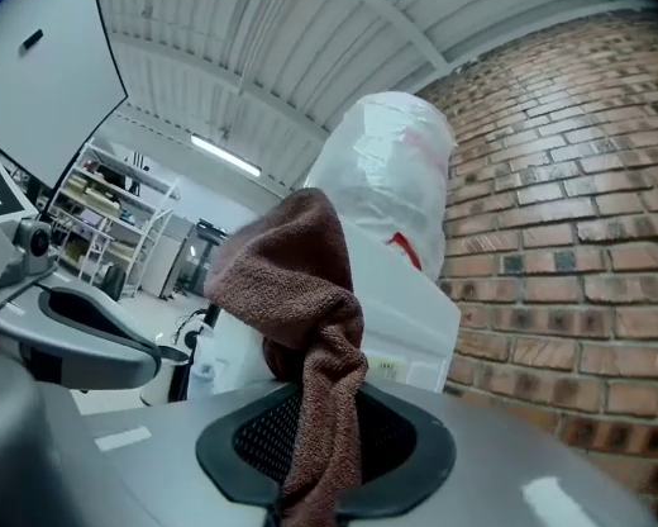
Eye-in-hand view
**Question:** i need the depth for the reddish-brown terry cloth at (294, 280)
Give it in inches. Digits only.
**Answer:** 3.6

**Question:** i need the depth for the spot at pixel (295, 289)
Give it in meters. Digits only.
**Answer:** 0.090

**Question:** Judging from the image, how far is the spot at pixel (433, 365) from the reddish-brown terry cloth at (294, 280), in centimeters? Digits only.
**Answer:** 21.6

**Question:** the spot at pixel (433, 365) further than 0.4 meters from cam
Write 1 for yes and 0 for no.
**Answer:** 0

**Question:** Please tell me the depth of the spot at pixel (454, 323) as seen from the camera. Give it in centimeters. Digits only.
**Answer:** 23.5

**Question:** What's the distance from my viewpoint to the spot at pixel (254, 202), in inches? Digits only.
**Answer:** 146.0

